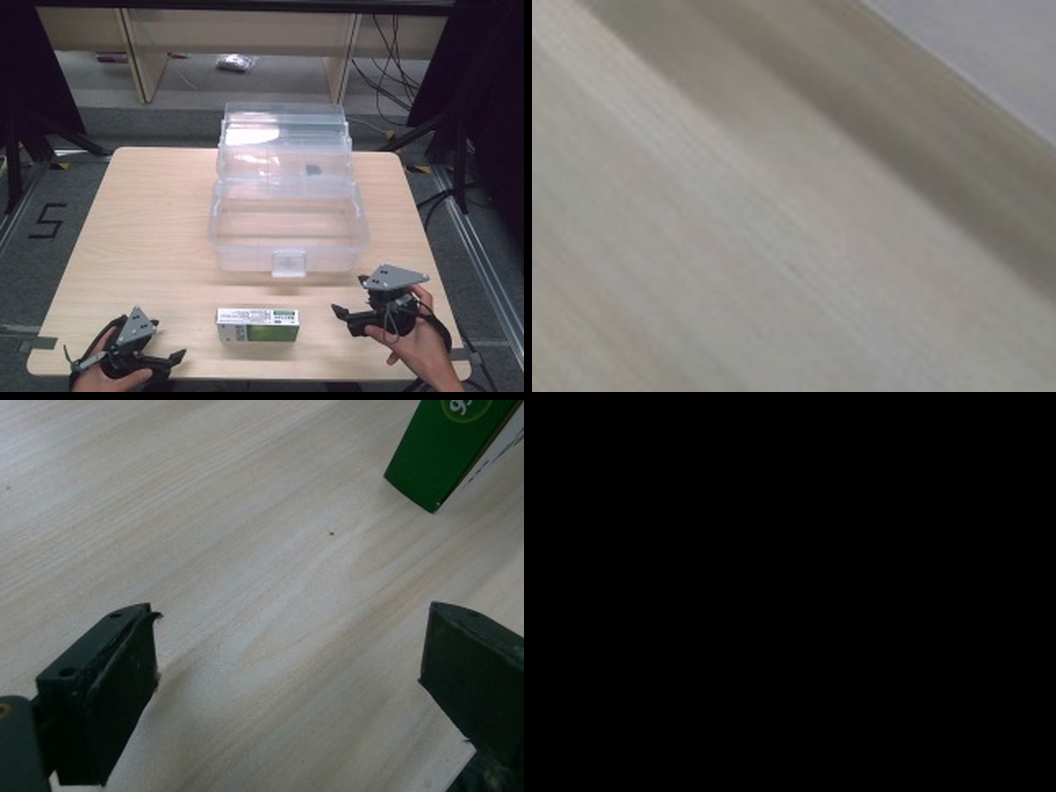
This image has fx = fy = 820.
Give an estimate of the distance between the surface at (734, 95) and the surface at (1038, 39). Give it in inches. Roughly is fine. Answer in JSON. Answer: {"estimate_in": 3}
Find the depth of the surface at (990, 314). Give it in inches. Roughly is fine. Answer in JSON. Answer: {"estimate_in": 8}
Estimate the true distance between the surface at (978, 303) and the surface at (918, 126). Give it in inches. Roughly is fine. Answer in JSON. Answer: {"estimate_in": 2}
